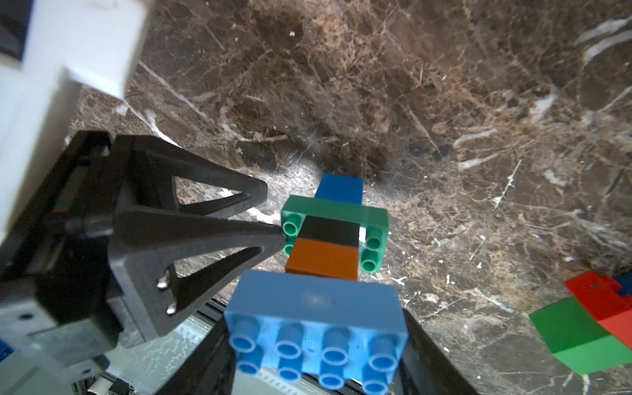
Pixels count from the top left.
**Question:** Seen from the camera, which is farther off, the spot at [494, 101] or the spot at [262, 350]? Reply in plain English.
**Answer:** As for the spot at [494, 101] and the spot at [262, 350], the farther away is the spot at [494, 101].

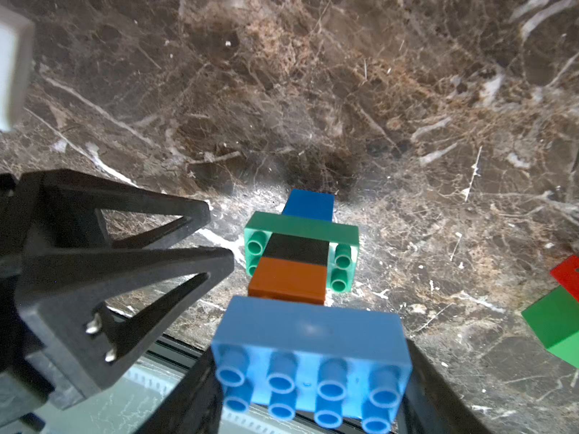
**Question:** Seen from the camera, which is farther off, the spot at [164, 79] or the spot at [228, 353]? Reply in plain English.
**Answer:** As for the spot at [164, 79] and the spot at [228, 353], the farther away is the spot at [164, 79].

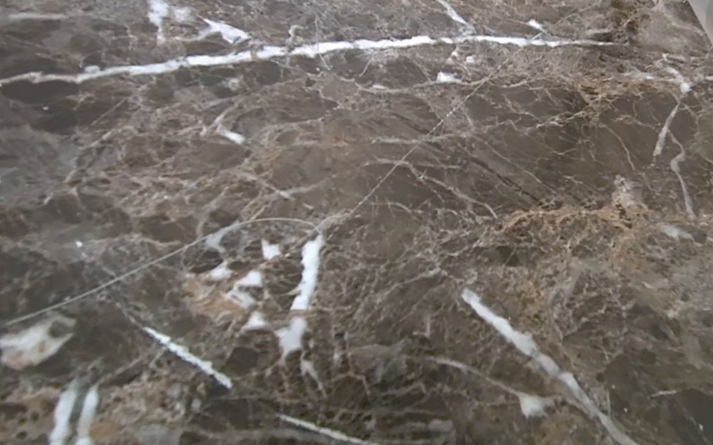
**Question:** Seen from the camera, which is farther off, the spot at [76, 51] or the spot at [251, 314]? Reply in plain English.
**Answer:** As for the spot at [76, 51] and the spot at [251, 314], the farther away is the spot at [76, 51].

